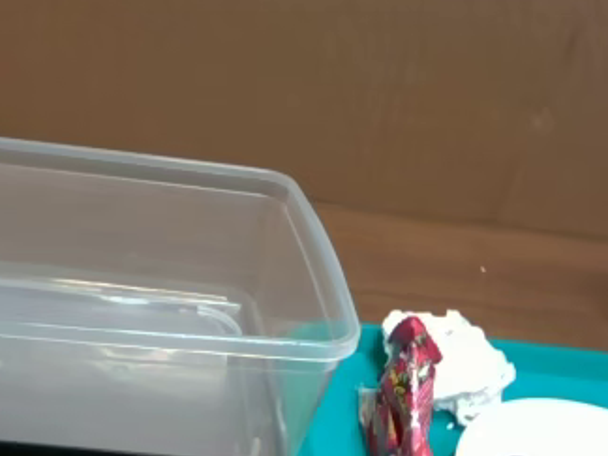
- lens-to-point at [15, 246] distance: 15.0 inches
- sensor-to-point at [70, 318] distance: 14.6 inches
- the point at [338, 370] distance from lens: 15.5 inches
